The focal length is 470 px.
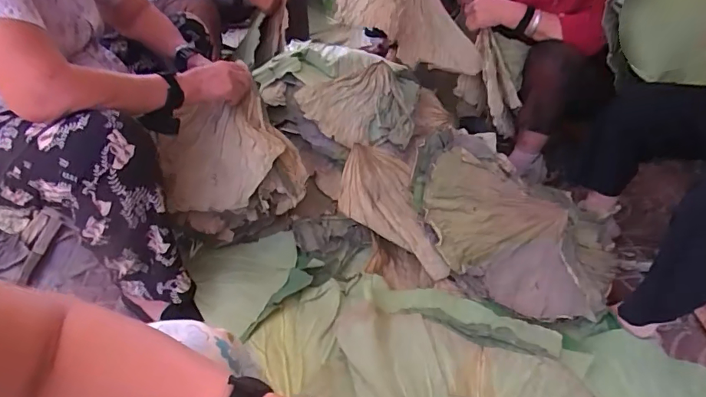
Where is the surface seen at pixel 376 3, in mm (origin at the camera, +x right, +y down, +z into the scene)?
(51, -423, 1015)

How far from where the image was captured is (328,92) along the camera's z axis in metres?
1.06

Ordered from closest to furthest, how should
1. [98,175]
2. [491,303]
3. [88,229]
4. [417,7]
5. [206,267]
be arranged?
[98,175]
[88,229]
[491,303]
[206,267]
[417,7]

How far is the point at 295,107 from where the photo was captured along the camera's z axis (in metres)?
1.04

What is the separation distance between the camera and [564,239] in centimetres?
97.4

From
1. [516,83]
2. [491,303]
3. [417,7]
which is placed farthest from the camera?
[516,83]

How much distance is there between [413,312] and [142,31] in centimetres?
85.9

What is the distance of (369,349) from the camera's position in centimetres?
75.1

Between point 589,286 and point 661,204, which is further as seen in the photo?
point 661,204

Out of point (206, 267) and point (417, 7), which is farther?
point (417, 7)

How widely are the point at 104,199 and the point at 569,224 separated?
892 millimetres

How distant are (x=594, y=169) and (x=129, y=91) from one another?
1.15 m

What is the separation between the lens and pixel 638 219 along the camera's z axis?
128.2 cm

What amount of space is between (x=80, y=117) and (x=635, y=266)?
1208 millimetres

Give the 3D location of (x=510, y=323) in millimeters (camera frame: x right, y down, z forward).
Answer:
(282, 224, 838)

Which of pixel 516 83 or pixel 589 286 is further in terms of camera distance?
pixel 516 83

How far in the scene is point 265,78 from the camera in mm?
1108

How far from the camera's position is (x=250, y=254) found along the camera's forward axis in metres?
0.97

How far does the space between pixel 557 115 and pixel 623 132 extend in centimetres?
16.1

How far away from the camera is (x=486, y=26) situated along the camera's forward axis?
116.9cm

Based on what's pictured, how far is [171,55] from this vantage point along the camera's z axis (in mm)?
1017

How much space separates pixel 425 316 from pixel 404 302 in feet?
0.16

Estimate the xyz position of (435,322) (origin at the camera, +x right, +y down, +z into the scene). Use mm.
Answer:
(150, 225, 851)
